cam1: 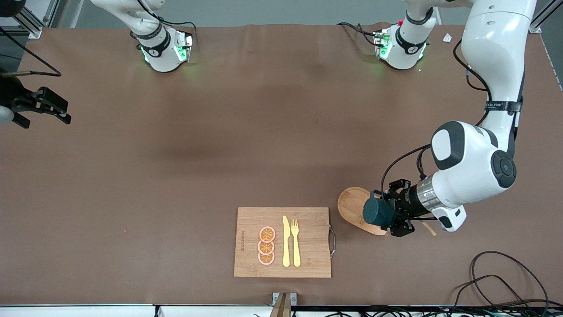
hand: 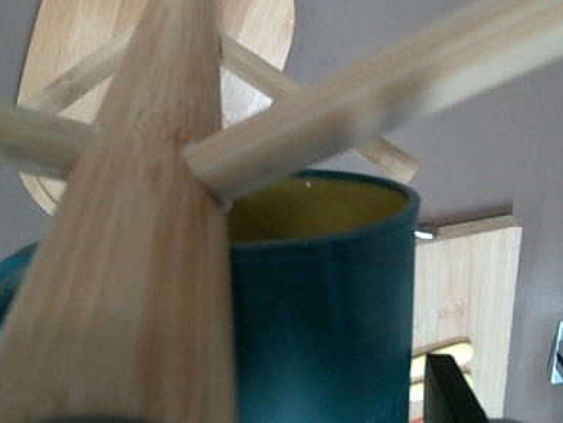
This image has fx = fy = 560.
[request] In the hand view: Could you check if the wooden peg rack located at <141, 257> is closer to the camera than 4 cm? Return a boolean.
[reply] False
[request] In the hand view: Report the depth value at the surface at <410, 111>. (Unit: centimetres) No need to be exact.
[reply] 6
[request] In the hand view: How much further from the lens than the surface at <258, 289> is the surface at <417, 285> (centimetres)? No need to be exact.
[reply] 31
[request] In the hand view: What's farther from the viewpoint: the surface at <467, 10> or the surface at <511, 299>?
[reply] surface at <511, 299>
